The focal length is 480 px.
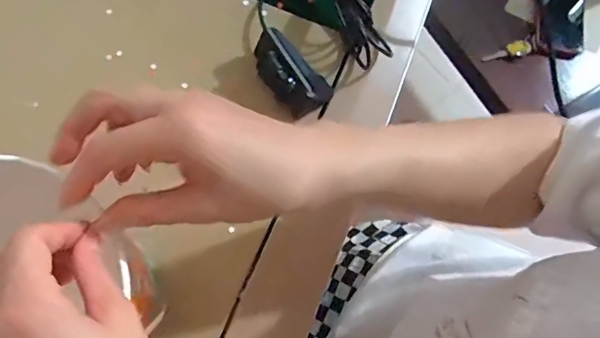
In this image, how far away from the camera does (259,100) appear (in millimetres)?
414

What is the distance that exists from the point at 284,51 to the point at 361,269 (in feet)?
0.94

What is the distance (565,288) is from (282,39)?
26.8cm

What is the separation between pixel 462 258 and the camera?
1.576 feet

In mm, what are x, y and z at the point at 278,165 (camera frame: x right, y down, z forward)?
(-11, -2, 236)

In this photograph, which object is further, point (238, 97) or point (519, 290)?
point (238, 97)

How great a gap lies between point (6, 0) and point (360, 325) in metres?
0.46

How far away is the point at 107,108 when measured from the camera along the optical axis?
23.0 cm

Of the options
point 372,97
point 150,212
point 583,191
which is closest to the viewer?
point 150,212

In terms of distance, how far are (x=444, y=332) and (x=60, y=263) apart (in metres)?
0.27

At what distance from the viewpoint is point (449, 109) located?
1196 millimetres

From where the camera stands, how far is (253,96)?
41.4 cm

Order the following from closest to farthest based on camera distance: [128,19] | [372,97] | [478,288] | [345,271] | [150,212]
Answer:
1. [150,212]
2. [478,288]
3. [128,19]
4. [345,271]
5. [372,97]

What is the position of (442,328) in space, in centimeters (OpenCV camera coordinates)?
(10.5, 11.8, 36.5)

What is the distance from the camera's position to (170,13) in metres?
0.43

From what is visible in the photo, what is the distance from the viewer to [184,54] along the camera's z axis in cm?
43.1

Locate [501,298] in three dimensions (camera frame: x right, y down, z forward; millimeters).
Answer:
(137, 88, 337)

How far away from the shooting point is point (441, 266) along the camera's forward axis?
0.48m

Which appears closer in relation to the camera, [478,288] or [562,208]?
[562,208]

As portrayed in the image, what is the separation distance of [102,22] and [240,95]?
151 mm

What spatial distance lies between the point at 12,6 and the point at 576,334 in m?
0.50

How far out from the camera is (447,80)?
1.16 metres

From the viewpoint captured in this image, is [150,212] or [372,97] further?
[372,97]
